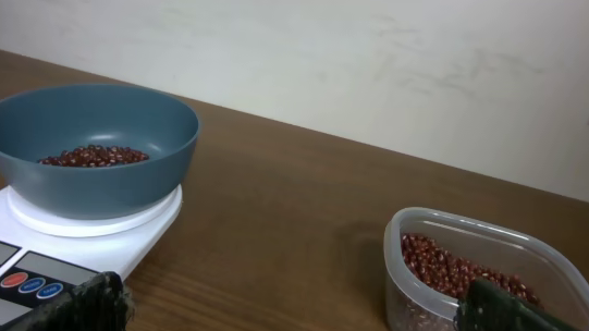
Input: What is the Euclidean distance from the gripper fingertips to the blue bowl near (47, 121)? (Unit: mm)
Output: 355mm.
Input: What is the Euclidean distance from the gripper fingertips to the scale near (28, 252)? (Unit: mm)
Output: 278mm.
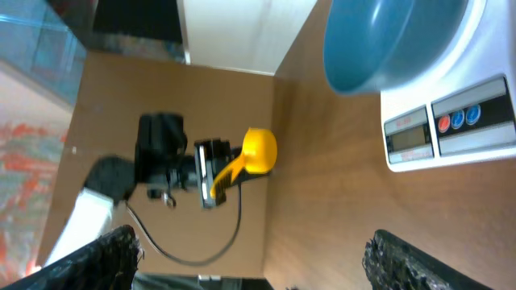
Input: What is the Euclidean distance from the gripper fingertips to the blue bowl near (366, 55)? (Unit: mm)
Output: 318mm.
Input: What is the Euclidean distance from the gripper fingertips to the white scale near (448, 126)? (Unit: mm)
Output: 245mm.
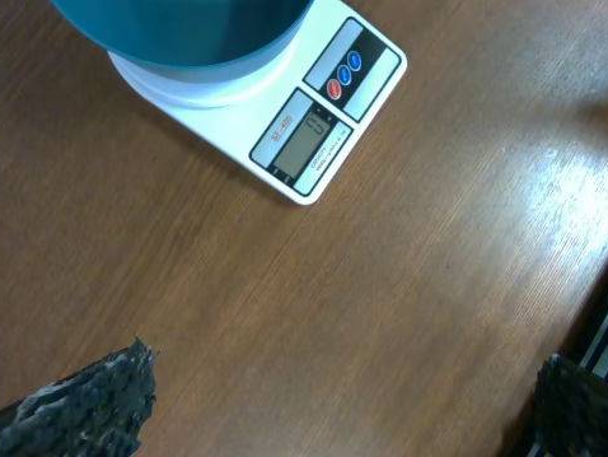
Input: What is the Euclidean distance from the gripper fingertips to the white scale near (284, 117)? (Unit: mm)
Output: 259mm.
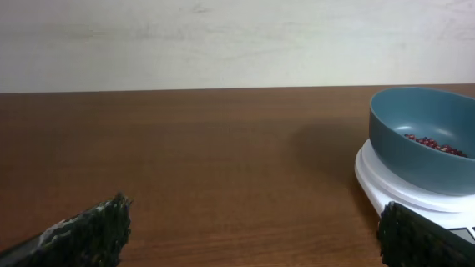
Input: What is the Euclidean distance from the gripper fingertips to the blue bowl near (439, 114)? (Unit: mm)
Output: 381mm.
